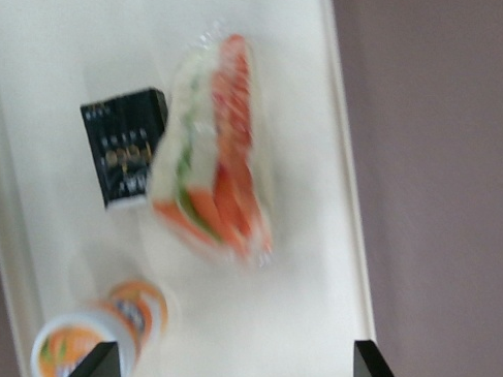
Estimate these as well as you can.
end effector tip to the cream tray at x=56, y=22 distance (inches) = 10.7
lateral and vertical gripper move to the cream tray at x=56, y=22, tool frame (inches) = 5.6 left, 6.7 up
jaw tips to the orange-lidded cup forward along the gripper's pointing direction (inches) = 2.3
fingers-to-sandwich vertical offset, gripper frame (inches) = 2.7 up
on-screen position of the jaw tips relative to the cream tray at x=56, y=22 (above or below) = below
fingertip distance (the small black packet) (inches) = 6.4
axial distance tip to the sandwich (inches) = 1.9
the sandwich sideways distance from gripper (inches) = 0.6 left
